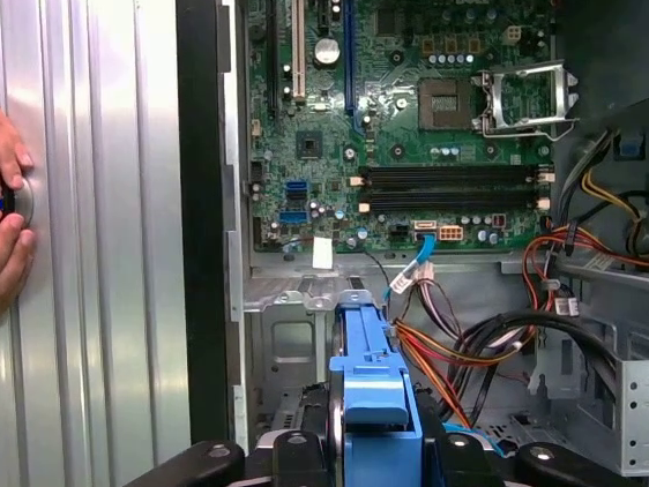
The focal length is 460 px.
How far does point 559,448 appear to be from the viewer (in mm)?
106

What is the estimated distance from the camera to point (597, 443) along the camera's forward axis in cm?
30.7

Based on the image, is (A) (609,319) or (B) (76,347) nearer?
(A) (609,319)

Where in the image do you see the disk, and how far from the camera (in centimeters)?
(377, 421), 12.1 centimeters

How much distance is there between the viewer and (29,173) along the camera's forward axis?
0.390m

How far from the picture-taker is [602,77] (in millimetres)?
305

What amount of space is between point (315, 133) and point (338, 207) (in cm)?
6.2

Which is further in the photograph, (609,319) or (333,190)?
(333,190)

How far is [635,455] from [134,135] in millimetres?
410

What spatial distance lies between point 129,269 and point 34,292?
86mm

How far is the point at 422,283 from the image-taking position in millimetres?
364

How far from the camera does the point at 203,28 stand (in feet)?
0.697

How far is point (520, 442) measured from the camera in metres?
0.349

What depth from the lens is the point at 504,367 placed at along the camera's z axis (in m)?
0.386

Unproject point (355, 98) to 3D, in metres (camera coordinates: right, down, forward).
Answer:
(0.025, -0.116, 0.364)

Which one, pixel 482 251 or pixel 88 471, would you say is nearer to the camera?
pixel 482 251

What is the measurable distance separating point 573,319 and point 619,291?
0.175 ft

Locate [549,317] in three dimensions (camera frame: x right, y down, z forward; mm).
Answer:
(153, 51, 307)
